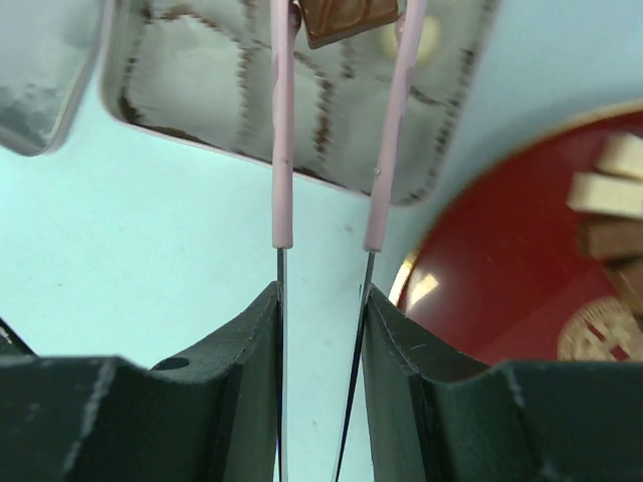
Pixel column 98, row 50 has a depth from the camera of 249 mm.
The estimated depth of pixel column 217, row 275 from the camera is 271 mm.
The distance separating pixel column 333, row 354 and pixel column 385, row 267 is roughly 72 mm.
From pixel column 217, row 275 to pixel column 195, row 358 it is 201 mm.
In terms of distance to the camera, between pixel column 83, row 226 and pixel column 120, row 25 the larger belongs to pixel column 83, row 226.
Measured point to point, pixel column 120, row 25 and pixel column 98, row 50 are 62 mm apart.
